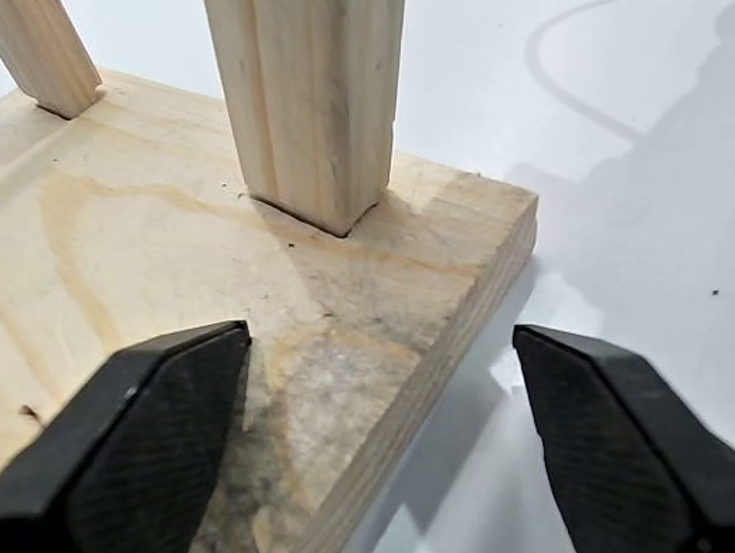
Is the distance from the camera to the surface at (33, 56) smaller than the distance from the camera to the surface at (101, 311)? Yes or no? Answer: no
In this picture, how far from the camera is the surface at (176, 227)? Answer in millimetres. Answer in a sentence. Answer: The estimated depth of the surface at (176, 227) from the camera is 127 millimeters.
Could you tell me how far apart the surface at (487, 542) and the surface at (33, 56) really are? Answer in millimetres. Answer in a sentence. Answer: From the surface at (487, 542) to the surface at (33, 56) it is 221 millimeters.
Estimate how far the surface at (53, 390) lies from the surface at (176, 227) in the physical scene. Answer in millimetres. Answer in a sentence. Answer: The straight-line distance between the surface at (176, 227) and the surface at (53, 390) is 52 millimeters.
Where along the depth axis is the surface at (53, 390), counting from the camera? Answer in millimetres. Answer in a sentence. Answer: The camera sees the surface at (53, 390) at a depth of 99 millimeters.
